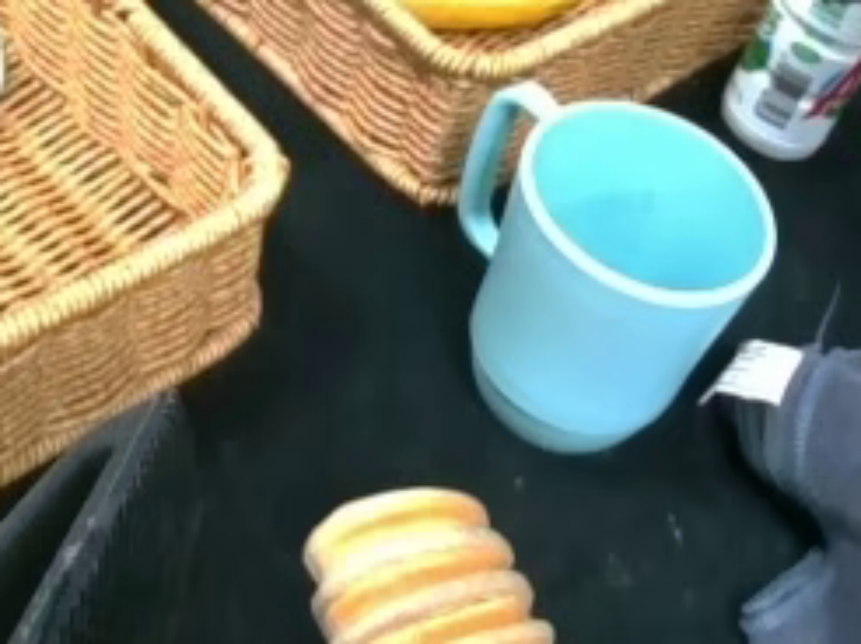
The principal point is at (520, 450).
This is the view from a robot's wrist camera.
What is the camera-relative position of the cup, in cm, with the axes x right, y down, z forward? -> (3.7, -6.9, 37.6)
